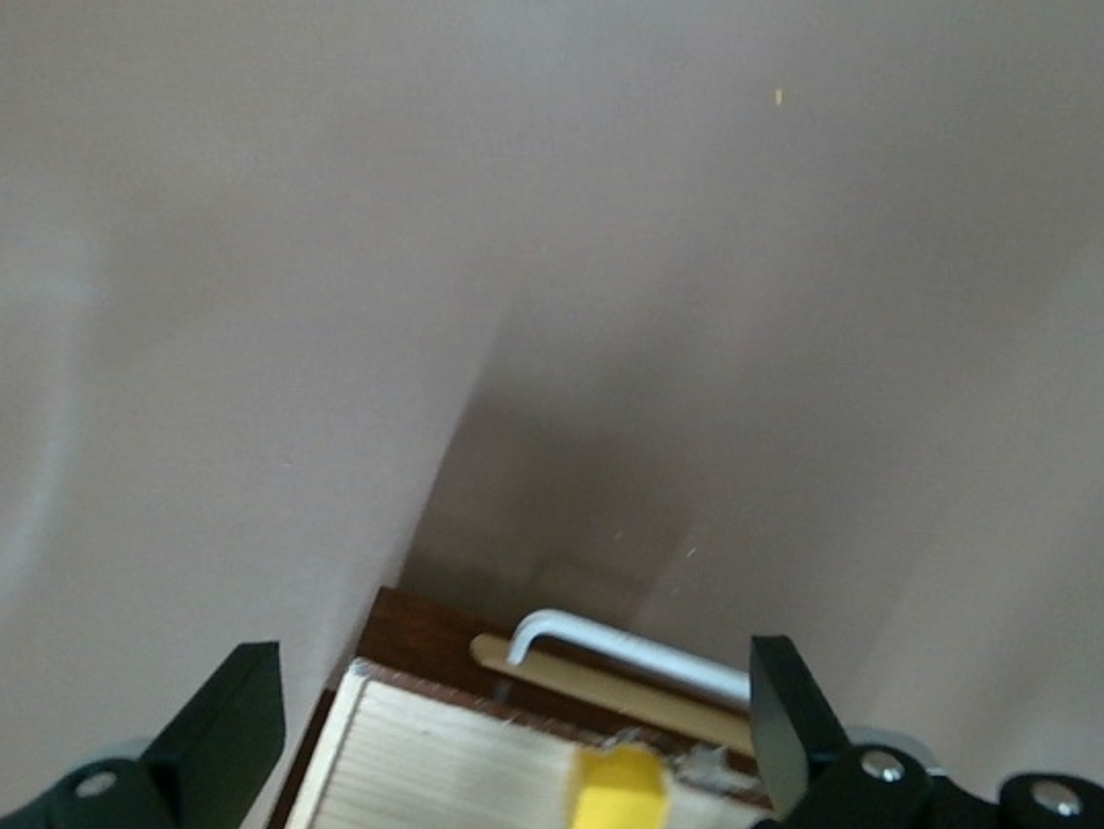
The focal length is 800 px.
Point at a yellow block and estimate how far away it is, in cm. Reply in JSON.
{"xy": [618, 786], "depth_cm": 43.1}
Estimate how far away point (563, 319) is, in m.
0.530
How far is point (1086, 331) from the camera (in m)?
0.540
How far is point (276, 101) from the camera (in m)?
0.489
